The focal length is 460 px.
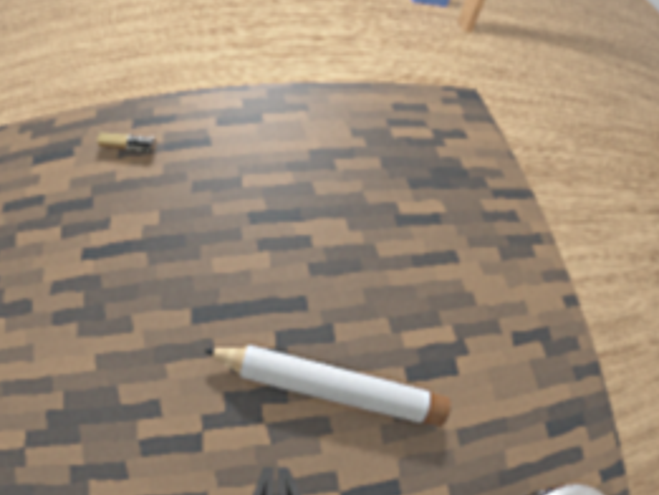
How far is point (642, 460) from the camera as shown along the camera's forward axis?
3.609 feet

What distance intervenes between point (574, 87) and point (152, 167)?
2.369 metres

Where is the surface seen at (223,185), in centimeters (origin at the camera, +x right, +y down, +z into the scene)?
(-7.0, -4.2, 29.8)

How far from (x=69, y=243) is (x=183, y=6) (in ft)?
6.613

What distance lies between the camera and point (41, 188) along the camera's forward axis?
0.908 ft

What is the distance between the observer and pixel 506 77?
6.313ft

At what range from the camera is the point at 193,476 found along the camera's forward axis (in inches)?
7.95

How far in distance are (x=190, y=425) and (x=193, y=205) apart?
140mm

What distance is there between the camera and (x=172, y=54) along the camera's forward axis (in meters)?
1.643

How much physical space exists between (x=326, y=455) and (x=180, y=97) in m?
0.284

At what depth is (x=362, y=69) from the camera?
173.6 cm

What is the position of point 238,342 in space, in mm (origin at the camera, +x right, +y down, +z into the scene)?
(-50, 52, 244)

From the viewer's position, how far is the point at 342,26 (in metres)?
1.896

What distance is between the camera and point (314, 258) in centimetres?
27.9
